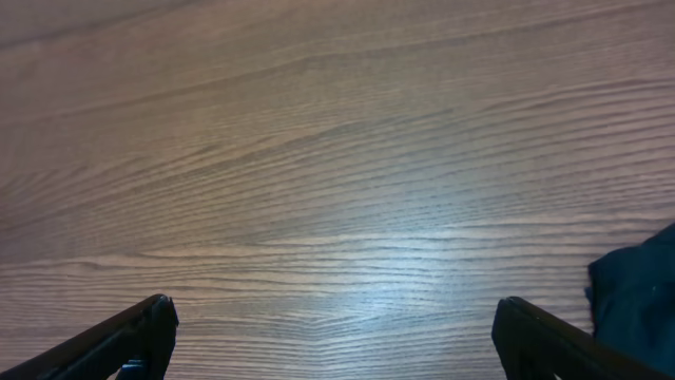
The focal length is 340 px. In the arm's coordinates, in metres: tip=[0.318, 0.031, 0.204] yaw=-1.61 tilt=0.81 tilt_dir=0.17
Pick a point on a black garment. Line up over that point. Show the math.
Black garment: pixel (631, 295)
Spot straight below the gripper: (388, 317)
Error right in the picture ≈ 0.175 m
Error up in the picture ≈ 0.016 m
Picture right, in the arm's axes = (cos(yaw), sin(yaw)) = (cos(-1.61), sin(-1.61)) = (-0.039, -0.999)
Picture up, in the arm's axes = (-sin(yaw), cos(yaw)) = (0.999, -0.039)
Move = error right × picture right + error up × picture up = 0.175 × (-0.039, -0.999) + 0.016 × (0.999, -0.039) = (0.009, -0.175) m
New position = tip + move = (0.318, 0.031) + (0.009, -0.175) = (0.327, -0.144) m
Distance to move = √(0.009² + (-0.175)²) = 0.175 m
Lined up before moving (within 0.02 m)? 0.175 ≥ 0.02, so no
